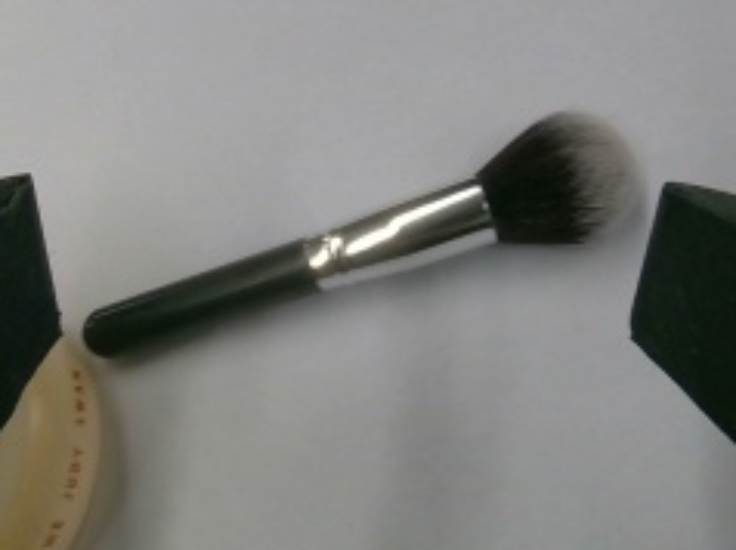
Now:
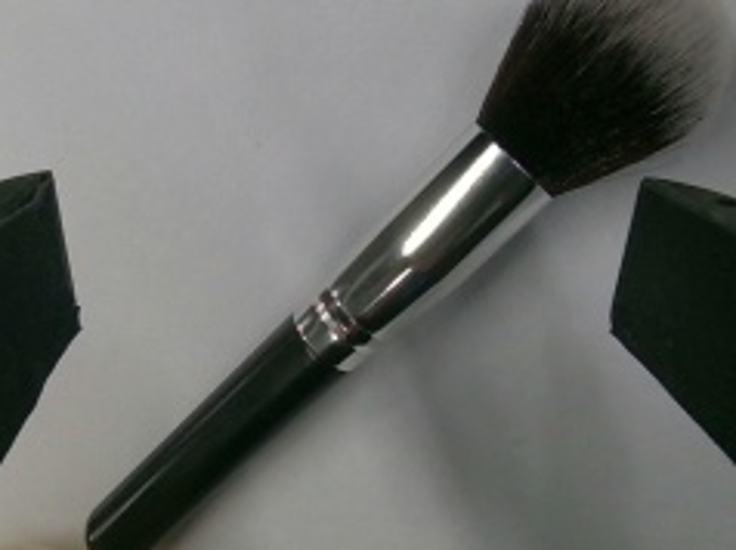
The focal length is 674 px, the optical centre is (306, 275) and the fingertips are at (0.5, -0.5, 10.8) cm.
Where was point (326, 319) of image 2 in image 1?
[325, 247]
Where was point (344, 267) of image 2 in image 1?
[353, 222]
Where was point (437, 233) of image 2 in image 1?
[417, 225]
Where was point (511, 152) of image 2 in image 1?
[487, 199]
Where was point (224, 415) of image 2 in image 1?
[227, 277]
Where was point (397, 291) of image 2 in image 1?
[376, 250]
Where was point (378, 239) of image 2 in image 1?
[380, 213]
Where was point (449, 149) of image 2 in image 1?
[445, 182]
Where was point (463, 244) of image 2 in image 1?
[429, 239]
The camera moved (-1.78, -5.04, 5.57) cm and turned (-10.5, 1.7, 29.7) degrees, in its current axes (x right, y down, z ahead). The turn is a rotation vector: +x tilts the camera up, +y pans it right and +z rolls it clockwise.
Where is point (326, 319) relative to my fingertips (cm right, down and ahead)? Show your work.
In image 1: (325, 247)
Lens distortion: small
Without the rotation = (325, 247) rotated by (10.5, -1.7, -29.7) degrees = (257, 126)
Parallax in y = 126 - 319 = -193 px
Pixels from centre = 126 - 275 = -149 px
Depth = (focal length × move down - pixels from centre × move ahead) / parallax = (674 × (-5.04) - (-149) × 5.57) / (-193) = (-3396.96 - (-829.93)) / (-193) = -2567.03 / (-193) = 13.3 cm
Right of the camera = (x - centre x) × depth / focal length = (326 - 306) × 13.3 / 674 = 0.4 cm
Down from the camera = (y - centre y) × depth / focal length = (319 - 275) × 13.3 / 674 = 0.9 cm
Offset = (right, down, depth) - fingertips = (0.4, 0.9, 13.3) - (0.5, -0.5, 10.8) = (-0.1, 1.4, 2.5) cm
Would the fingertips close on that exact spot? no
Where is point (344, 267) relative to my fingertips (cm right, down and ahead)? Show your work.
In image 1: (353, 222)
Lens distortion: small
Without the rotation = (353, 222) rotated by (10.5, -1.7, -29.7) degrees = (269, 88)
Parallax in y = 88 - 267 = -179 px
Pixels from centre = 88 - 275 = -187 px
Depth = (focal length × move down - pixels from centre × move ahead) / parallax = (674 × (-5.04) - (-187) × 5.57) / (-179) = (-3396.96 - (-1041.59)) / (-179) = -2355.37 / (-179) = 13.2 cm
Right of the camera = (x - centre x) × depth / focal length = (344 - 306) × 13.2 / 674 = 0.7 cm
Down from the camera = (y - centre y) × depth / focal length = (267 - 275) × 13.2 / 674 = -0.2 cm
Offset = (right, down, depth) - fingertips = (0.7, -0.2, 13.2) - (0.5, -0.5, 10.8) = (0.2, 0.3, 2.4) cm
Would the fingertips close on that exact spot? no
